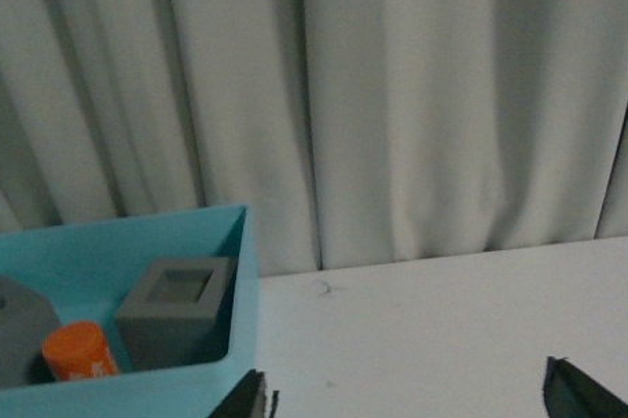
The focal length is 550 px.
- how much distance between gripper fingers and the orange cylinder @ (77, 354)
Measure in cm.
- About 40.1 cm.
